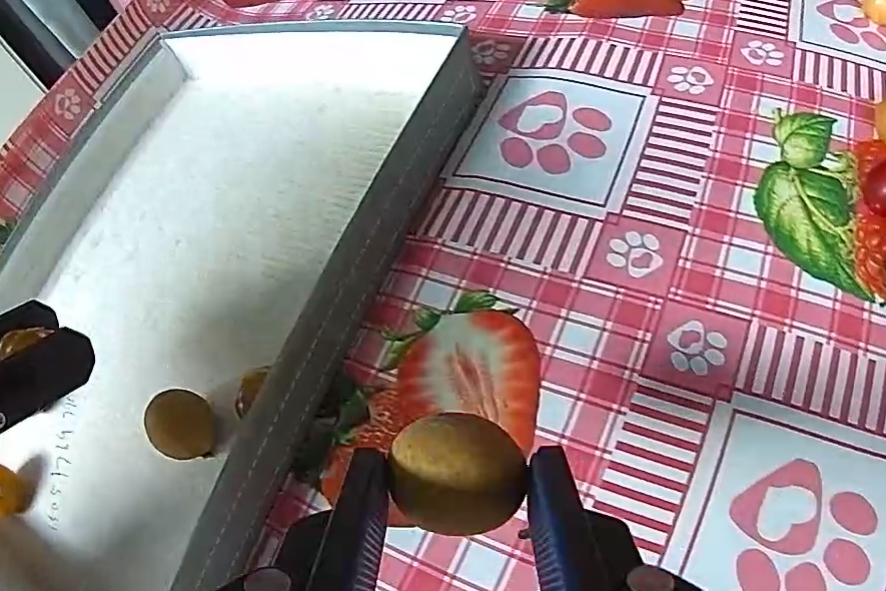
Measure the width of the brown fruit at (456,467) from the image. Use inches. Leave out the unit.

1.0

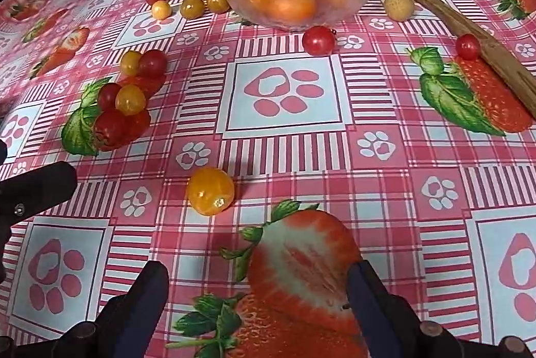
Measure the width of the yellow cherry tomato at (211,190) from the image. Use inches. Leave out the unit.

0.9

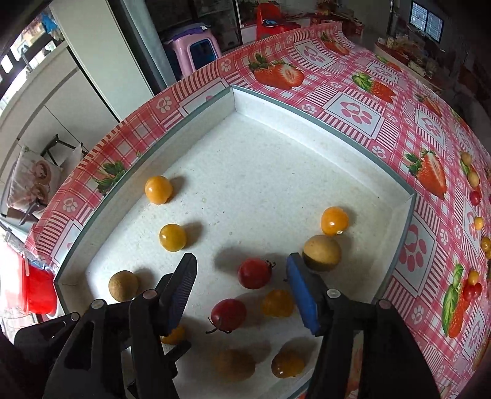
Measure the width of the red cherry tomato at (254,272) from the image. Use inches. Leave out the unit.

0.8

